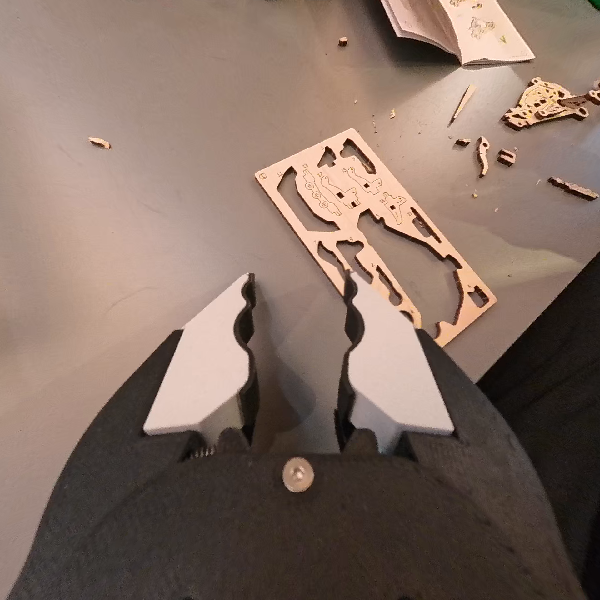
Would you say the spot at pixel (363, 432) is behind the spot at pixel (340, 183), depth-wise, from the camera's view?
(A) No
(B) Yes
(A)

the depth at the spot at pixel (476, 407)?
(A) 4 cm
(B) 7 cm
(B)

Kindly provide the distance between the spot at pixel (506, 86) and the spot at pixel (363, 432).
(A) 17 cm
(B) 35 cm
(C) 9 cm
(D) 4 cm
(B)

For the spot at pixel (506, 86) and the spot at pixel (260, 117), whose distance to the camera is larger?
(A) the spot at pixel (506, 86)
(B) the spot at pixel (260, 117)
(A)

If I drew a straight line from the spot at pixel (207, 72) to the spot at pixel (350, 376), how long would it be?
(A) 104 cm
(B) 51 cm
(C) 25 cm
(C)

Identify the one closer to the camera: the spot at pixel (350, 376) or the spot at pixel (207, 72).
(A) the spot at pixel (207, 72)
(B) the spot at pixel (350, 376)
(B)

